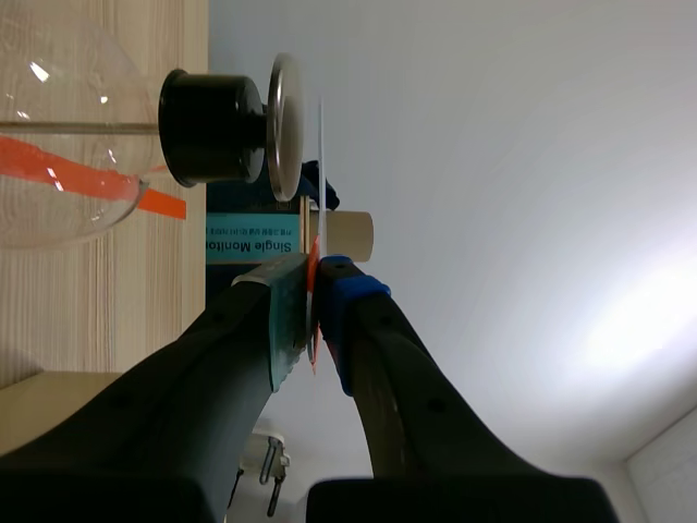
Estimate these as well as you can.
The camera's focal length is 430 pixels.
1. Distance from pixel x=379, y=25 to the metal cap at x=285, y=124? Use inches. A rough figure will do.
31
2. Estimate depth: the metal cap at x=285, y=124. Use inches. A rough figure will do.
5
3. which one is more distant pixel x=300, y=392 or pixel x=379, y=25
pixel x=300, y=392
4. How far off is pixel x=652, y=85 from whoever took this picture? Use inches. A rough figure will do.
35
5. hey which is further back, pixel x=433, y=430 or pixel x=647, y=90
pixel x=647, y=90
